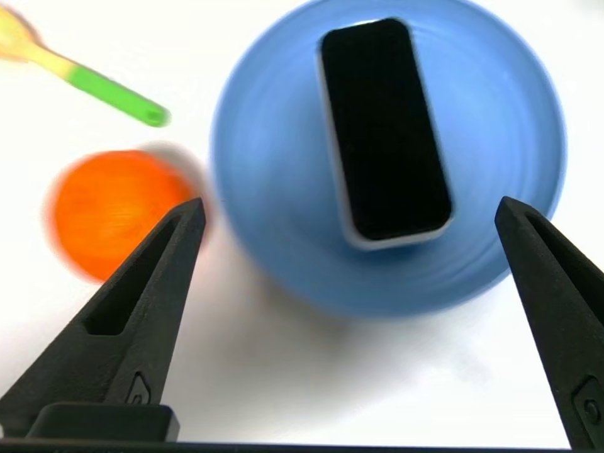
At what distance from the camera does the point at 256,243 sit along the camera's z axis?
0.237 m

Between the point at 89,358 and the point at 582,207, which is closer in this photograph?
the point at 89,358

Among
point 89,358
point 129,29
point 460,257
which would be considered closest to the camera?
point 89,358

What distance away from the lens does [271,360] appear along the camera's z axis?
24.6 centimetres

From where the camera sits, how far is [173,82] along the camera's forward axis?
292 millimetres

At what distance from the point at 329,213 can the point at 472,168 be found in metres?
0.093

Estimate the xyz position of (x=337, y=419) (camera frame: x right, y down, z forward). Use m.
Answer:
(0.021, 0.112, 0.235)

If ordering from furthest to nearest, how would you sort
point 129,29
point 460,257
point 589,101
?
point 129,29 > point 589,101 > point 460,257

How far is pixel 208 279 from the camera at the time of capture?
26.0 cm

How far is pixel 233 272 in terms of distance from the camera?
26.0cm

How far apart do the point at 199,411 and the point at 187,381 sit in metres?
0.019

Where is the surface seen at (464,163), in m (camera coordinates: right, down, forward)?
(0.101, -0.039, 0.252)

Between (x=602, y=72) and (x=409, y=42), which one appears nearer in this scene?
(x=409, y=42)

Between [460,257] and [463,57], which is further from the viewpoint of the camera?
[463,57]

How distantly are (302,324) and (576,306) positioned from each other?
0.182 metres

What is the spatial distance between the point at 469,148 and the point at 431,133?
4.4cm

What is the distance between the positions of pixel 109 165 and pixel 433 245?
0.182 m

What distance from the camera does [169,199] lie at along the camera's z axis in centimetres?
20.8

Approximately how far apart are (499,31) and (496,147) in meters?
0.072

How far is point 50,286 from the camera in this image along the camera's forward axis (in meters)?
0.271

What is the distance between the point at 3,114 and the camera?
0.991ft

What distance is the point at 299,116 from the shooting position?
269 mm

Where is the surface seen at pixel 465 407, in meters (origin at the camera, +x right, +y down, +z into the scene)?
(0.093, 0.104, 0.229)
